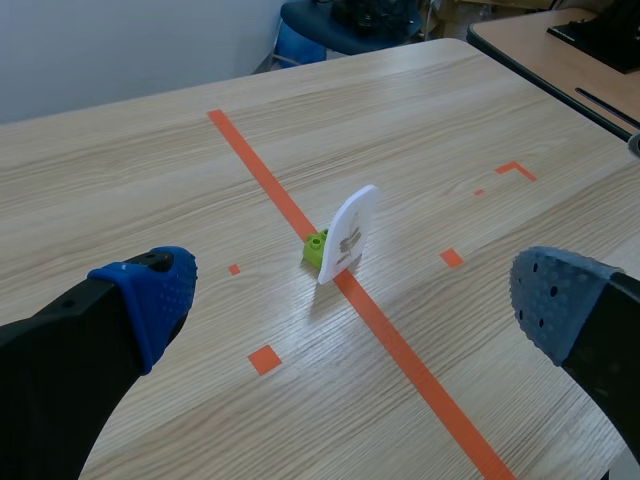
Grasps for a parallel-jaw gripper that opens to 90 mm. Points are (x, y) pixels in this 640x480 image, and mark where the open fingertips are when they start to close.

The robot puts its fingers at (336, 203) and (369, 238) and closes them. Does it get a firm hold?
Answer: Yes

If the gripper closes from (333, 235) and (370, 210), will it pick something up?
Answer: No

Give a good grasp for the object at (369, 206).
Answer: [[314, 243], [386, 203]]

